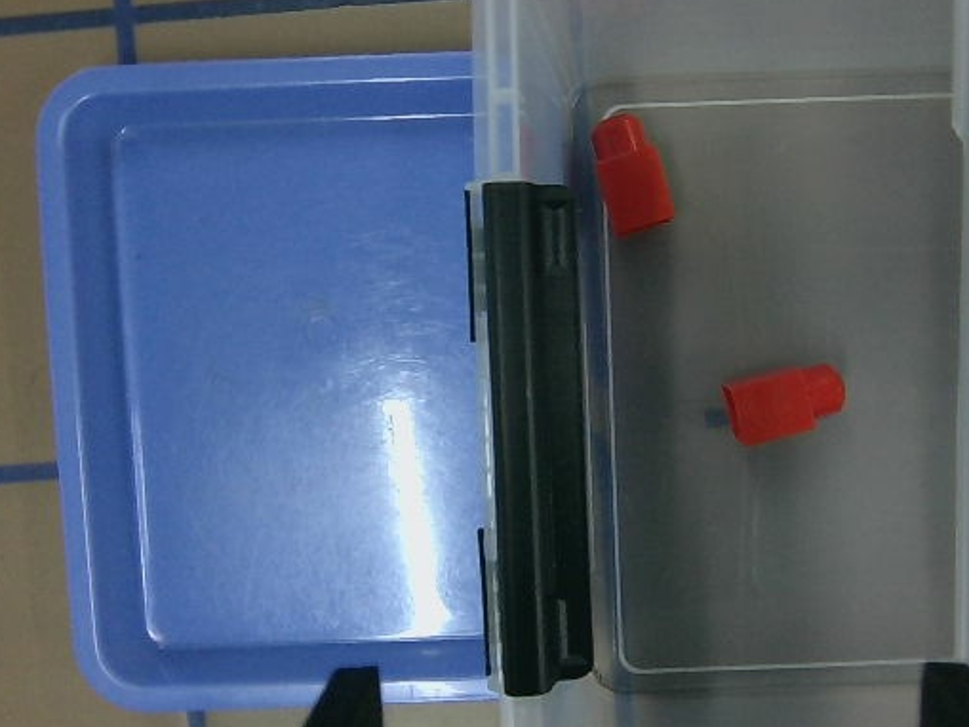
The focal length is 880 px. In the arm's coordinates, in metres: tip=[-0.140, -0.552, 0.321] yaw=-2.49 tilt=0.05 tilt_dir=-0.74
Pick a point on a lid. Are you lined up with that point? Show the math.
Lid: pixel (263, 354)
Where the gripper would land: (616, 432)
Error right in the image ≈ -0.189 m
Error up in the image ≈ 0.044 m
Image right, in the arm's axes = (cos(yaw), sin(yaw)) = (cos(-2.49), sin(-2.49)) = (-0.795, -0.606)
Image up, in the arm's axes = (-sin(yaw), cos(yaw)) = (0.606, -0.795)
Move = error right × image right + error up × image up = -0.189 × (-0.795, -0.606) + 0.044 × (0.606, -0.795) = (0.177, 0.080) m
Target = tip + move = (-0.140, -0.552) + (0.177, 0.080) = (0.037, -0.472) m
Distance to move = √(0.177² + 0.080²) = 0.194 m
Lined up (within 0.02 m)? 0.194 ≥ 0.02, so no
